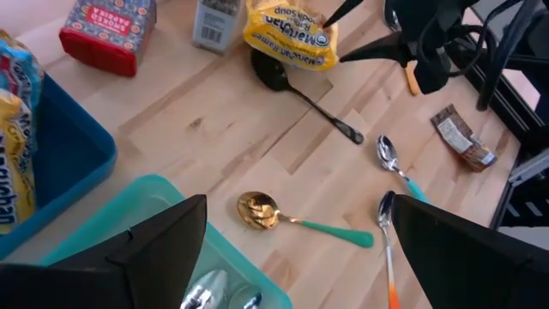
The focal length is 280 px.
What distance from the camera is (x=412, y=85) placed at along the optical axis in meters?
0.482

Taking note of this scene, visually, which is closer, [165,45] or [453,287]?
[453,287]

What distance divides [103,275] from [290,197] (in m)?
0.304

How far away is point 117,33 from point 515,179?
68.6 cm

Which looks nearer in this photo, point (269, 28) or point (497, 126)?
point (269, 28)

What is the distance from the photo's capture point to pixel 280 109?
0.375 metres

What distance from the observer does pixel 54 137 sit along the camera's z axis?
26.6 centimetres

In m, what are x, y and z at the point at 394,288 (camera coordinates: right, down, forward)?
(0.158, 0.178, 0.372)

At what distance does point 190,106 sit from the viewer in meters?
0.330

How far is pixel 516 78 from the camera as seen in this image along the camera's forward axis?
61.6cm

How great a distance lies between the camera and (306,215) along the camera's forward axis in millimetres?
352

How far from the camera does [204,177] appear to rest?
1.038 feet

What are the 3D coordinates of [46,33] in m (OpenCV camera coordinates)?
(-0.243, -0.130, 0.290)

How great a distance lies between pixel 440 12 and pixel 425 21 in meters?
0.016

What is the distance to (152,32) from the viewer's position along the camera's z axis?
330 mm

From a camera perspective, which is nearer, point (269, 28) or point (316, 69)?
point (269, 28)

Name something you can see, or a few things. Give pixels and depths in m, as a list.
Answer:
- teal tray (129,214): 0.278 m

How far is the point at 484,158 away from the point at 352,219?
28.0 cm
